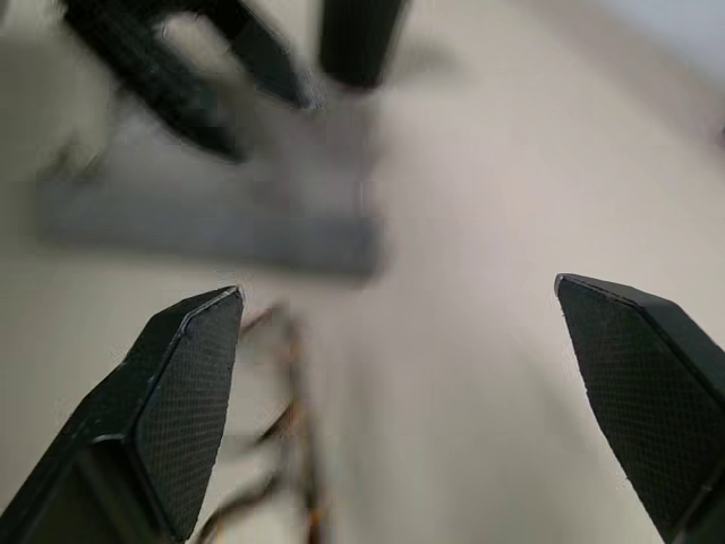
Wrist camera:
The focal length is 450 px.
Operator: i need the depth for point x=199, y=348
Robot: 7.7 cm.
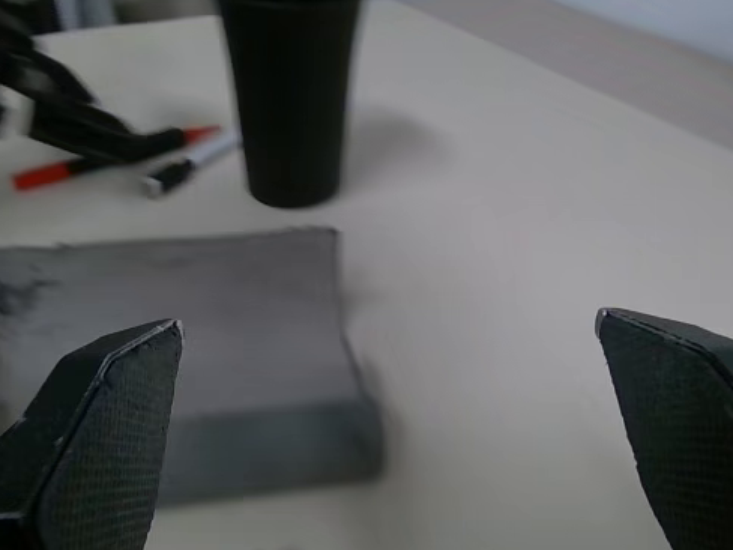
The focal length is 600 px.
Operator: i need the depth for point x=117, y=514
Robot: 7.1 cm.
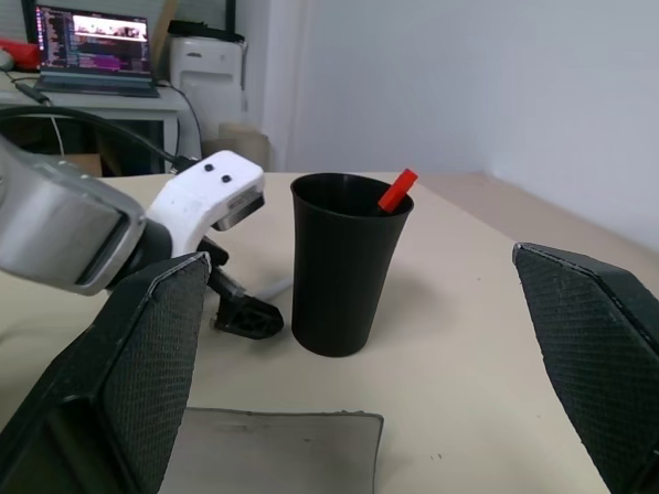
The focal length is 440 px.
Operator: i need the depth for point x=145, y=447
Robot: 6.7 cm.
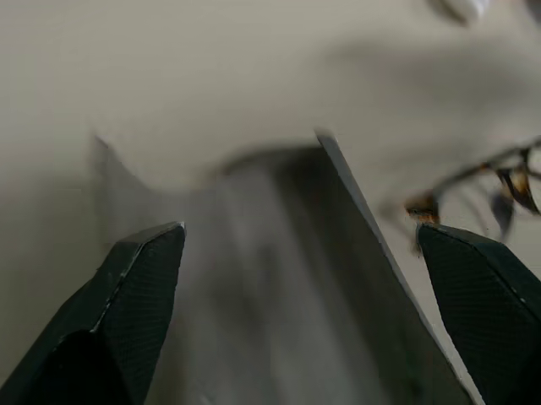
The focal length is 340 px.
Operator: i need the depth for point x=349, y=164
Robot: 18.4 cm.
